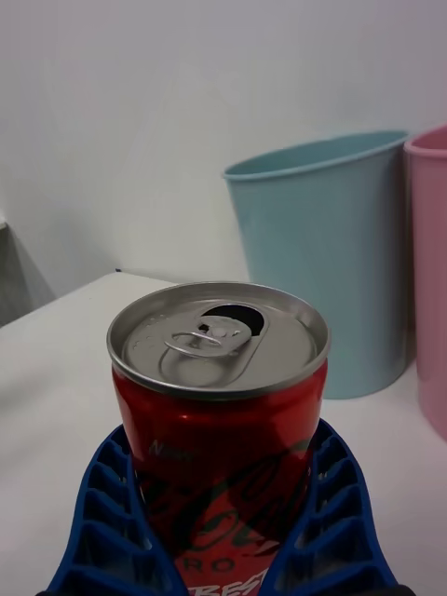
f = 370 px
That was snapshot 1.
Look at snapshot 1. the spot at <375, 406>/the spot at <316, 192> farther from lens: The spot at <375, 406>
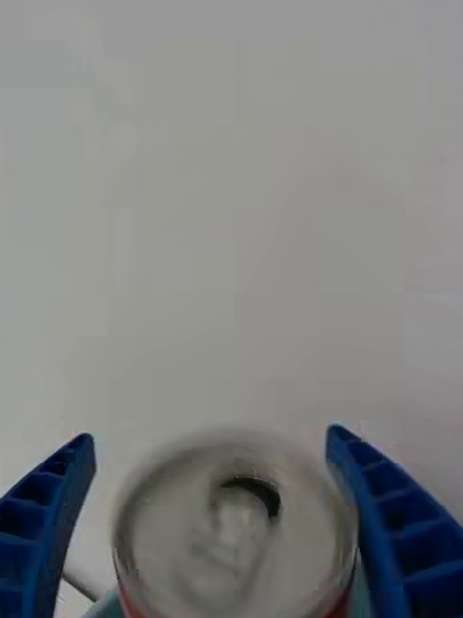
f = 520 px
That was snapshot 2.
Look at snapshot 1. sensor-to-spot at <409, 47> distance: 30.7cm
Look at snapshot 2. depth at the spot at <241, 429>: 23.8cm
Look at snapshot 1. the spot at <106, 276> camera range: 86.5cm
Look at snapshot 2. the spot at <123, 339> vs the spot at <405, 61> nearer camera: The spot at <405, 61>
